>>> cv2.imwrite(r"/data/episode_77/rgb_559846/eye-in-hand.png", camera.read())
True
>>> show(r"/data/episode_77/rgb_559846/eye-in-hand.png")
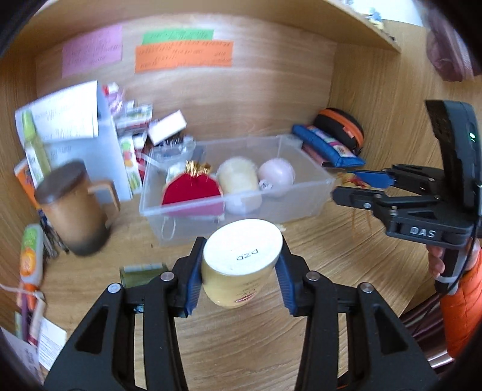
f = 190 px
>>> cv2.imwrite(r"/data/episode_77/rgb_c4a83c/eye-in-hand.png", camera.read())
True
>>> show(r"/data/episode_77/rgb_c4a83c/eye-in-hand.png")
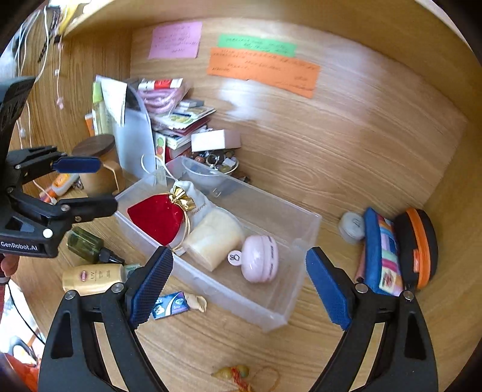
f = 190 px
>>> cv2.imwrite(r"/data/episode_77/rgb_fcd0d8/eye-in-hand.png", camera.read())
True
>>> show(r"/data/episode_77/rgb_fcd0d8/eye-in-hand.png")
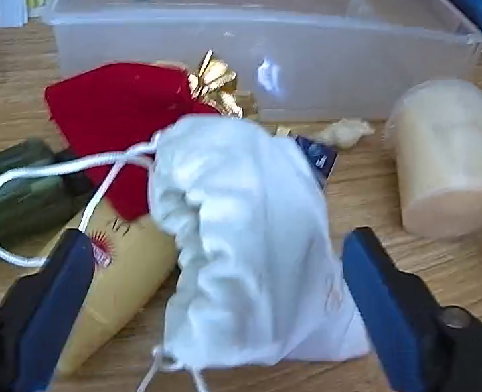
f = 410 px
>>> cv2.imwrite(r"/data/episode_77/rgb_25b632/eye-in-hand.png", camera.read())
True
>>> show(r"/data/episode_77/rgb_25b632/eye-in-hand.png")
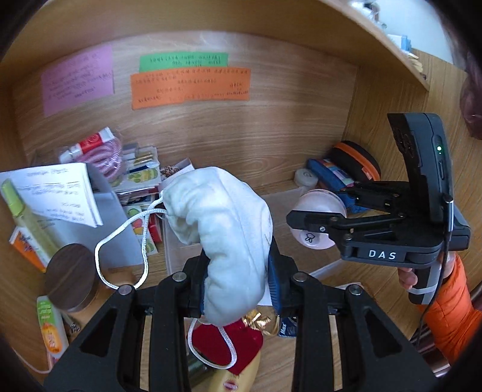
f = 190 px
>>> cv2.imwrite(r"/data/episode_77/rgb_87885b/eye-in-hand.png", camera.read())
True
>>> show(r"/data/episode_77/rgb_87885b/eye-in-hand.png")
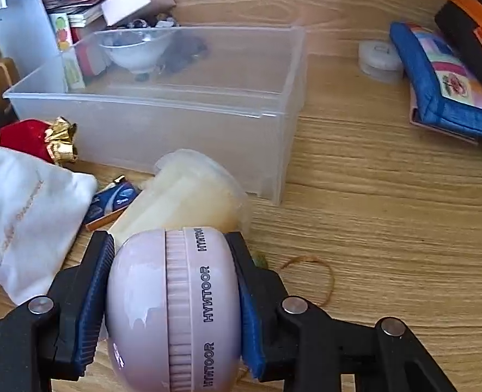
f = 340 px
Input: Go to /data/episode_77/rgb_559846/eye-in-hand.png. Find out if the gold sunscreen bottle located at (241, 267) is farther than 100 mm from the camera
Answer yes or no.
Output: no
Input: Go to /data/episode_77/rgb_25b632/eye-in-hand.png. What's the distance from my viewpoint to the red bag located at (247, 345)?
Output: 158 mm
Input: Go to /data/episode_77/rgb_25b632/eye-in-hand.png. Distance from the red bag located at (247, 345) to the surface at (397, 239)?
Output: 183 mm
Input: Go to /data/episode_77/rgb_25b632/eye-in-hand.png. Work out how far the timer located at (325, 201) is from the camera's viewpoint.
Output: 169 mm
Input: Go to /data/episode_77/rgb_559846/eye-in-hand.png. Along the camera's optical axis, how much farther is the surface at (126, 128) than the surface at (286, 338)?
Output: 98 mm
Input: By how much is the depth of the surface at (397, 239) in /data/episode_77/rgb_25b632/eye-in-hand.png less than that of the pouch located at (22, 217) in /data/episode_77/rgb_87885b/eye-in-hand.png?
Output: 89 mm
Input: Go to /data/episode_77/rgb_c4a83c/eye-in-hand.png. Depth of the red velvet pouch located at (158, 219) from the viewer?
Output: 230 mm
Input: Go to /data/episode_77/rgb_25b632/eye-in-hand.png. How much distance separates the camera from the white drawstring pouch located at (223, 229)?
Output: 87 mm
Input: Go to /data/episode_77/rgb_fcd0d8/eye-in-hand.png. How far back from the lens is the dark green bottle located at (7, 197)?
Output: 146 mm
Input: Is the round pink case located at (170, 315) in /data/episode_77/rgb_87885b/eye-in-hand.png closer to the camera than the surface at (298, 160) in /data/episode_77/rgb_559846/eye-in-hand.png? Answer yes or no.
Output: yes
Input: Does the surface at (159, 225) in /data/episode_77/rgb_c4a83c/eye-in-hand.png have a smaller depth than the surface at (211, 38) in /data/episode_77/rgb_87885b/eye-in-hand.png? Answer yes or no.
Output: yes
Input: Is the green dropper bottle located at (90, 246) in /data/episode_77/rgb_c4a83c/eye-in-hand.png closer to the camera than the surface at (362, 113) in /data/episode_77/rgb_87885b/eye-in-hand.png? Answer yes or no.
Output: yes
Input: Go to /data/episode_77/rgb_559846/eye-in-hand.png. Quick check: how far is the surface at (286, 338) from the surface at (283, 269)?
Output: 128 mm
